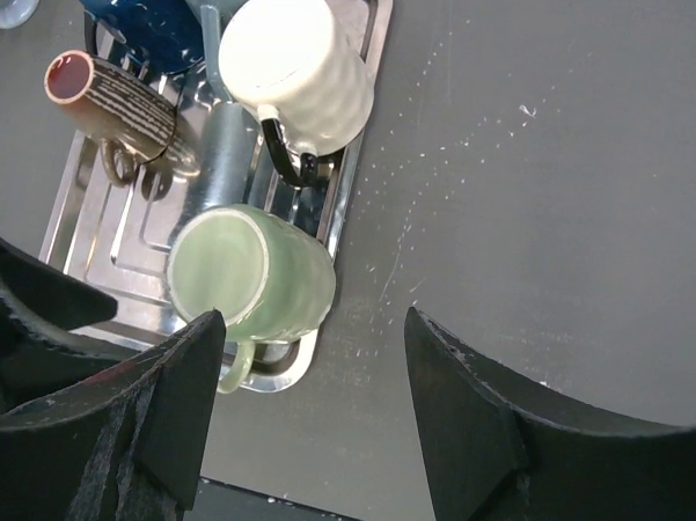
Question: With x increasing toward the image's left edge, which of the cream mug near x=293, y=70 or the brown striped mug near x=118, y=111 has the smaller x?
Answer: The cream mug

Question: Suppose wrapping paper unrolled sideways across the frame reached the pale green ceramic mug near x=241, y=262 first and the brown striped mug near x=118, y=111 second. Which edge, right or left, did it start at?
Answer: Right

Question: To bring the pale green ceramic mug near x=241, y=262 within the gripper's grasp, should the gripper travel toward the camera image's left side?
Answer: Yes

